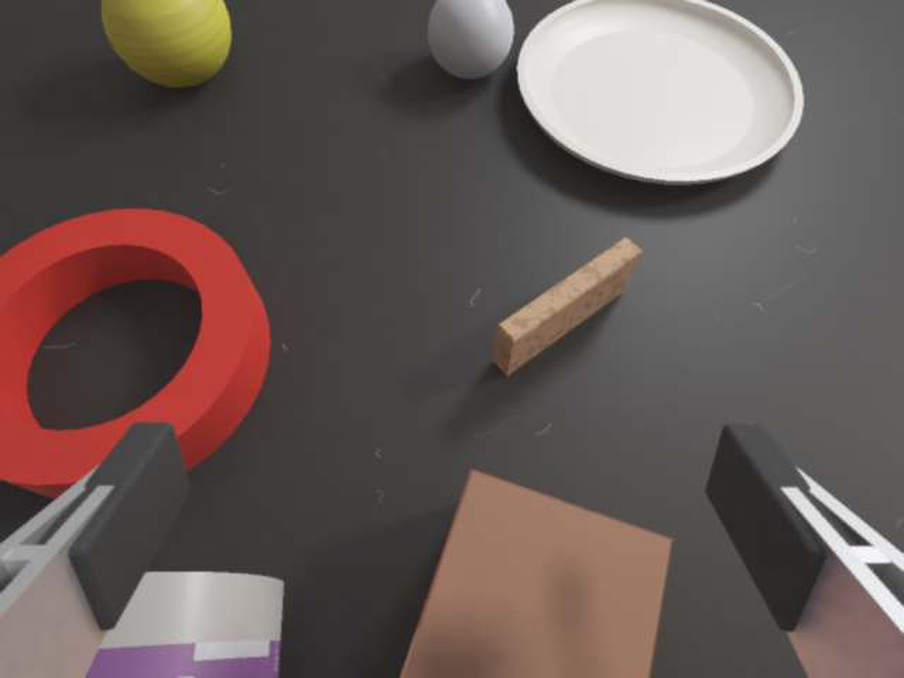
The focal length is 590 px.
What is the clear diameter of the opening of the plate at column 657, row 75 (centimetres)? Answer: 13.0 cm
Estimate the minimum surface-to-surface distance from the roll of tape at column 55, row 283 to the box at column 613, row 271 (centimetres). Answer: 8.8 cm
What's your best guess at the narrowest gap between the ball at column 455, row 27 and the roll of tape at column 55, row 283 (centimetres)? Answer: 14.3 cm
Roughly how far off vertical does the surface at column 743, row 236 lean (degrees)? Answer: 90 deg
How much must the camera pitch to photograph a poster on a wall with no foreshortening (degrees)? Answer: 62 deg
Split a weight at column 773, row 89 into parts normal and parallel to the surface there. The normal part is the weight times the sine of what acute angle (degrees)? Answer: 60 deg
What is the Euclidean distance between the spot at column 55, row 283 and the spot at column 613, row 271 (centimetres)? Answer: 21.6 cm
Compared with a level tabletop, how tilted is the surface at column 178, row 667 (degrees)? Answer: 38 deg
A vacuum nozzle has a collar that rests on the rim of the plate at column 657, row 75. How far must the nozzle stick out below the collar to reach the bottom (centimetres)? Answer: 1.1 cm
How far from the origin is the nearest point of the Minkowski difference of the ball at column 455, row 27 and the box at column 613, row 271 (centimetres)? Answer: 12.4 cm
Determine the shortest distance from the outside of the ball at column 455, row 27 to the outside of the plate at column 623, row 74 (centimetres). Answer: 0.6 cm
